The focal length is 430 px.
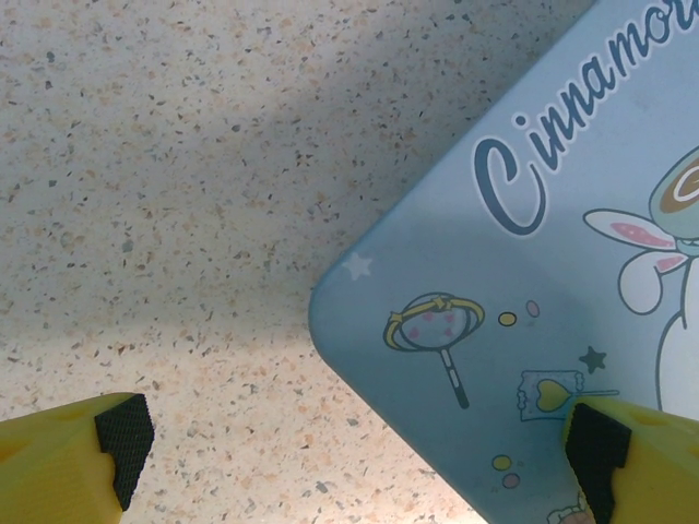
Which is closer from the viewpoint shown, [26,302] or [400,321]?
[400,321]

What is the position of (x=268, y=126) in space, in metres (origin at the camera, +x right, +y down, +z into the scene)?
(-0.033, -0.055, 0.172)

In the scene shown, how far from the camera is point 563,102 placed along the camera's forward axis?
0.100 meters

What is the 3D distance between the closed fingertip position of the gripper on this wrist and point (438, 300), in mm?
32

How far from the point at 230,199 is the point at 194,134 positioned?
30 mm

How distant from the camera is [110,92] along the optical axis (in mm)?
170

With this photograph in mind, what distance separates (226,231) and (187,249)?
0.65 inches

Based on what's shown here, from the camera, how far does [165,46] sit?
0.567 ft

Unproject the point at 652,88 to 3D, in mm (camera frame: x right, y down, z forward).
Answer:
(74, -42, 102)

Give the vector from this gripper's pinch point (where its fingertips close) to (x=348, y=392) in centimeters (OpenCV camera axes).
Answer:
(-0.1, 1.6, 6.9)

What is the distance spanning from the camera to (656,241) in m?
0.100

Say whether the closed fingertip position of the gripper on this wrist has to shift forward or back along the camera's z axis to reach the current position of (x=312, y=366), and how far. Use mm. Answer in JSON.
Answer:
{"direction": "forward", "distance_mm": 70}

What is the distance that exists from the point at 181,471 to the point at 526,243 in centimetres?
14.4

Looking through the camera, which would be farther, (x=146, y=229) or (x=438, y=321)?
(x=146, y=229)

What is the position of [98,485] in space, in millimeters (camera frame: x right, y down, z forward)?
(-47, 42, 78)

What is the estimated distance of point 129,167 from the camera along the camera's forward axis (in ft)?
0.548

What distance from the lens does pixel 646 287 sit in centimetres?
10.0

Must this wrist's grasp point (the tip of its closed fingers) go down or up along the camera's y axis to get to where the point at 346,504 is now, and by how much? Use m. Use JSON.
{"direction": "down", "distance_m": 0.057}

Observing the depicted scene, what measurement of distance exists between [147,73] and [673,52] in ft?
0.579

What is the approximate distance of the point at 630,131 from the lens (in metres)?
0.101

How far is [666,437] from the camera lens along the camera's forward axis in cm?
7.0

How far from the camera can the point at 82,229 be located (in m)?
0.163

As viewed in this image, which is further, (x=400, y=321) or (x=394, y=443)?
(x=394, y=443)

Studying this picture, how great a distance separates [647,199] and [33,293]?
20.2 centimetres

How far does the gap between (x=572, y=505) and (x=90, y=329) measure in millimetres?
165
